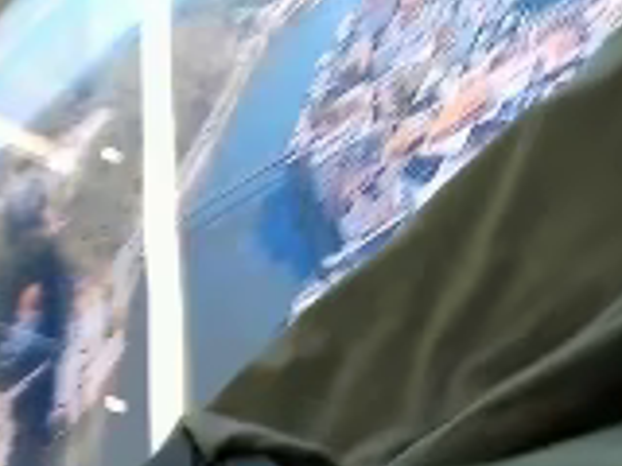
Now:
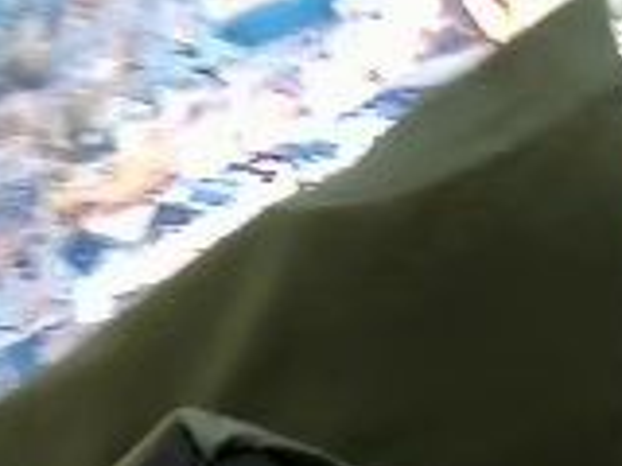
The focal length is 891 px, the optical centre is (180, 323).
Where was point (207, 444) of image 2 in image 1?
on the gripper
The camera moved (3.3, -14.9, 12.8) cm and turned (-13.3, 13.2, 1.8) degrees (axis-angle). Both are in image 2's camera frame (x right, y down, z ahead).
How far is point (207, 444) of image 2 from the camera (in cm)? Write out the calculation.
Match in image 1: it moves with the camera, so can't triangulate
Estimated depth ≈ 15.5 cm
